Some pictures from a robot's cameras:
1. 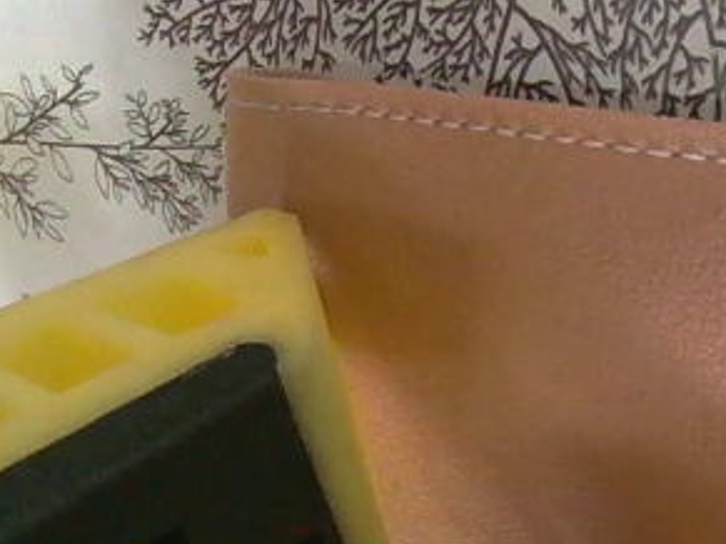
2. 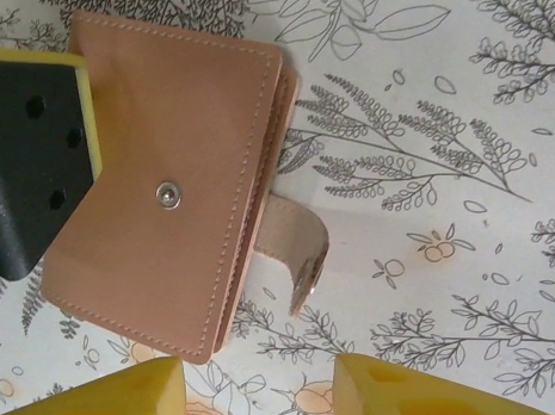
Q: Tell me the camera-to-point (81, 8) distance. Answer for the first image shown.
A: 13.2 centimeters
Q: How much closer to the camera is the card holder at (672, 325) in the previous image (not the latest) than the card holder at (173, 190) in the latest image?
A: 5.7 centimeters
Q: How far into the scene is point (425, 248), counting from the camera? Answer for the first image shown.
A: 10.1 centimeters
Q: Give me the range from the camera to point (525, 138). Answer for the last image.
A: 13.4 centimeters
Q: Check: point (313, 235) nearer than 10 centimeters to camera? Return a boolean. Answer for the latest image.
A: false
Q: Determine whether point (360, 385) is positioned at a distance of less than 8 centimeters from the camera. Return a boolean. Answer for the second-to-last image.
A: false
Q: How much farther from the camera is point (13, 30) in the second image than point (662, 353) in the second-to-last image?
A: 7.9 centimeters
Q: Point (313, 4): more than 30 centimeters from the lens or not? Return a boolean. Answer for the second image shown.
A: false
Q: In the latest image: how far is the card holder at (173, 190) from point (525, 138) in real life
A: 10.4 centimeters
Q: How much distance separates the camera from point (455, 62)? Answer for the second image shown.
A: 13.4 centimeters
